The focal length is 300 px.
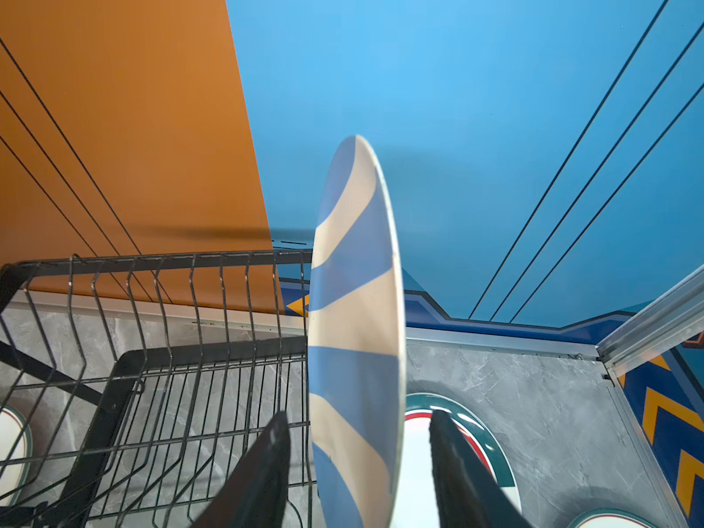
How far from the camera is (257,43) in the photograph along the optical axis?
0.793ft

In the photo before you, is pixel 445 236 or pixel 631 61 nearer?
pixel 631 61

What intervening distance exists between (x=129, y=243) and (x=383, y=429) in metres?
0.48

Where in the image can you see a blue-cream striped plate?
(359, 283)

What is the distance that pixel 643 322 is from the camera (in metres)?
0.45

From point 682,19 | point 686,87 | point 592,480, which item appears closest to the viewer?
point 682,19

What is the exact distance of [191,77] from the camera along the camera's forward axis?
0.27 meters

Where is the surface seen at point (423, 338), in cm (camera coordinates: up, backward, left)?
(-11.7, -50.2, -12.3)

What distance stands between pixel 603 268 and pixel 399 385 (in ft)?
1.49

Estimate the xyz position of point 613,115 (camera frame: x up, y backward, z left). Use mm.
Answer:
(126, -257, -237)

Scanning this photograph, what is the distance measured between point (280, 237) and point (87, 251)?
0.30 metres

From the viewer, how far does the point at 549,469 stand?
0.39 m

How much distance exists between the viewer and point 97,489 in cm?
34.7

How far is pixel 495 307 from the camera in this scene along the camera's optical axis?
482 mm

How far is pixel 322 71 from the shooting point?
253 mm

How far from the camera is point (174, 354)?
405mm

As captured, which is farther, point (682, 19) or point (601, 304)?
point (601, 304)

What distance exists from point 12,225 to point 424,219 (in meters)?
0.57
